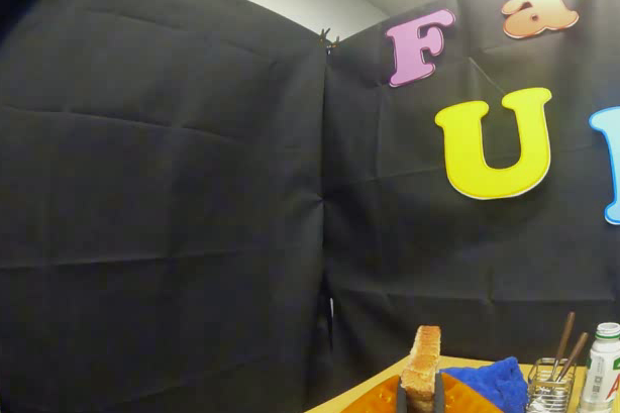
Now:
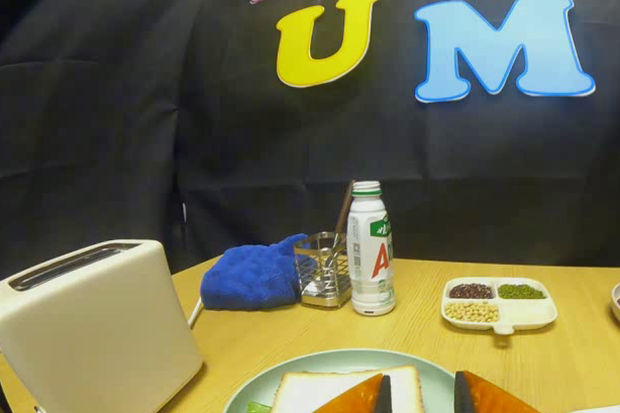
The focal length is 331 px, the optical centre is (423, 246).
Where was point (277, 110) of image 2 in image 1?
[446, 215]
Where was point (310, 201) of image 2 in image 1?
[495, 315]
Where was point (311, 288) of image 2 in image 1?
[538, 408]
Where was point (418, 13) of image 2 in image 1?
[592, 120]
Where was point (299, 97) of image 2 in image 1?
[475, 206]
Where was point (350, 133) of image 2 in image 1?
[541, 249]
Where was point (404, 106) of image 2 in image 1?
[591, 225]
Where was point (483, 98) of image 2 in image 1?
out of view
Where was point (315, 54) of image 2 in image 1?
[491, 161]
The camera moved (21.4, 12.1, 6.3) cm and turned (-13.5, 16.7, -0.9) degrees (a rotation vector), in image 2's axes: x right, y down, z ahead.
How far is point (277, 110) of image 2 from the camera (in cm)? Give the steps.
Match in image 1: (446, 215)
Lens distortion: too large to triangulate
Estimated depth ≈ 71.4 cm
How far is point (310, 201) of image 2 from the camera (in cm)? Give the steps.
Match in image 1: (495, 315)
Lens distortion: too large to triangulate
Estimated depth ≈ 75.1 cm
